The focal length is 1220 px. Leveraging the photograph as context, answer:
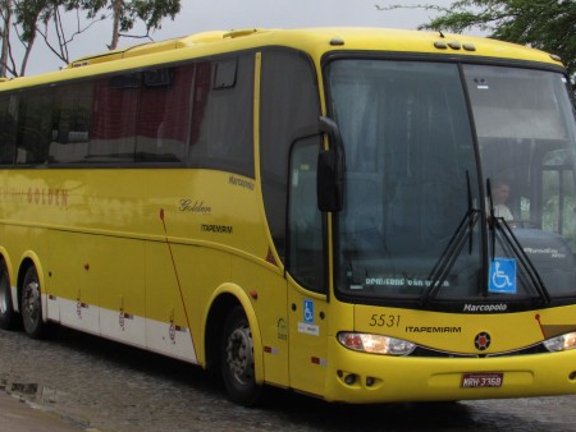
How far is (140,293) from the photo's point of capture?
537 inches

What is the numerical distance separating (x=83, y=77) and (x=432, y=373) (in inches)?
296

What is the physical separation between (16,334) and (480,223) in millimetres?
9633

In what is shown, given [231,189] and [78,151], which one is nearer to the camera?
[231,189]

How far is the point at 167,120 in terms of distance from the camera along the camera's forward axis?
512 inches

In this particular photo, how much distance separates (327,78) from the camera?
10.1 m

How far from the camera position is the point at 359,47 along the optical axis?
33.5 ft

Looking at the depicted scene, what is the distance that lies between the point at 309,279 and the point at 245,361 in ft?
5.13

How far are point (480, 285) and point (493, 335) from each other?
1.39ft

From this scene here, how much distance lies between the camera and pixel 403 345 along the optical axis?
9656mm

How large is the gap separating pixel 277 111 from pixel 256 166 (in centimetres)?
56

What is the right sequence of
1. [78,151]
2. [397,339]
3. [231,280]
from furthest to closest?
1. [78,151]
2. [231,280]
3. [397,339]

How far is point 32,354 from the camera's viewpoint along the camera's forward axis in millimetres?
15402

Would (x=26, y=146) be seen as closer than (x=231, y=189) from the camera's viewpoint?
No

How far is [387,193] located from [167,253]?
3.73 metres

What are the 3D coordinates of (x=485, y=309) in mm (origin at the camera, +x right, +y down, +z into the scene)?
(1587, 755, 9812)

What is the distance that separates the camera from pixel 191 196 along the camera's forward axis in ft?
40.5

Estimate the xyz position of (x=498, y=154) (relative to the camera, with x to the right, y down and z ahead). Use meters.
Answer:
(1.75, -0.52, 10.16)

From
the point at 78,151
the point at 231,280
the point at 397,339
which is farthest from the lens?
the point at 78,151

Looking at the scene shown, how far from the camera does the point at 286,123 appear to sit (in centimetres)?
1070

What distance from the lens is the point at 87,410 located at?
11.2m

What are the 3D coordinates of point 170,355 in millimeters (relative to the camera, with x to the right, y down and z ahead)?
(-1239, 1482, 12957)

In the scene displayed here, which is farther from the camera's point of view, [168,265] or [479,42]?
[168,265]
